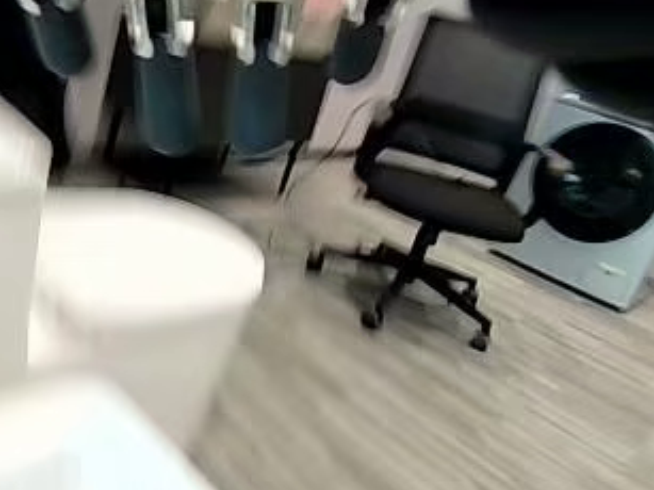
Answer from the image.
please estimate depth for the spot at 60,437
Use metres.
Approximately 0.36 meters
please estimate depth for the spot at 367,467
Use metres.
Approximately 1.49 meters
please estimate depth for the spot at 473,478
Use metres.
Approximately 1.56 meters
please estimate depth for the spot at 150,299
Use metres.
Approximately 0.95 meters
please estimate depth for the spot at 56,442
Use metres.
Approximately 0.36 meters
